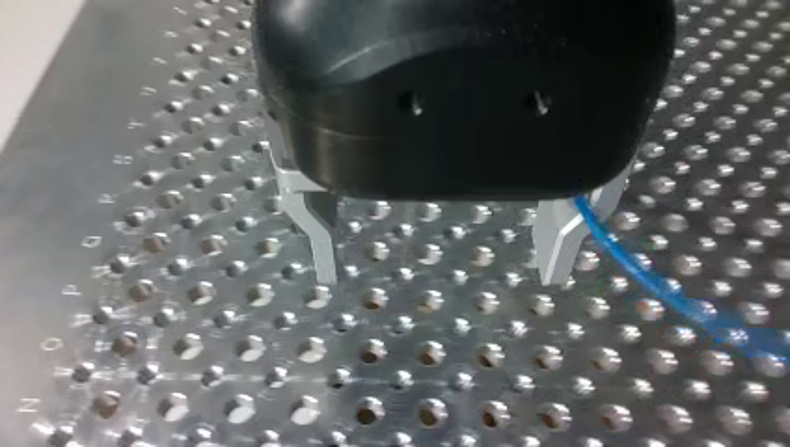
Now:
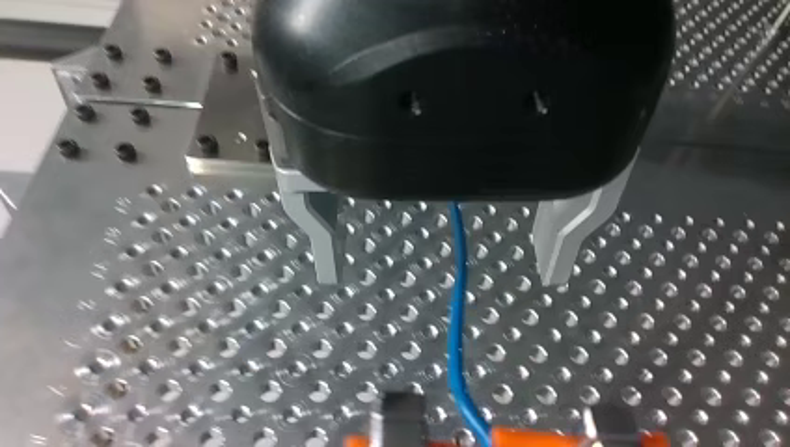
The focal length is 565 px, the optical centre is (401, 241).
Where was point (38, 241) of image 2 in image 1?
out of view
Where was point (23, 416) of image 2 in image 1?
[150, 20]
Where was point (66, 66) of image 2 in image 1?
out of view
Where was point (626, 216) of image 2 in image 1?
out of view
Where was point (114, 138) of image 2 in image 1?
out of view
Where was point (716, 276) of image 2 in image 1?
out of view
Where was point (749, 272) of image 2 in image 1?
out of view
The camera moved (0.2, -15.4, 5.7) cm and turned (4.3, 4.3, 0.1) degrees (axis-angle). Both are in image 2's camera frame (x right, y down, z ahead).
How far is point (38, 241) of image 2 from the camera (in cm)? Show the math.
Match in image 1: out of view, so can't triangulate
Estimated depth ~ 26.7 cm
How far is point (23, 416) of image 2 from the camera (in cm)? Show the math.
Match in image 1: (150, 20)
Lens distortion: small
Corrected for the turn = (150, 20) rotated by (-4.3, -4.3, -0.1) degrees = (105, 61)
Shift in y = 61 - 416 = -355 px
Pixels from centre = 61 - 241 = -180 px
Depth = (focal length * move down - pixels from centre * move ahead) / shift = (565 * (-15.4) - (-180) * 5.7) / (-355) = (-8701 - (-1026)) / (-355) = -7675 / (-355) = 21.6 cm
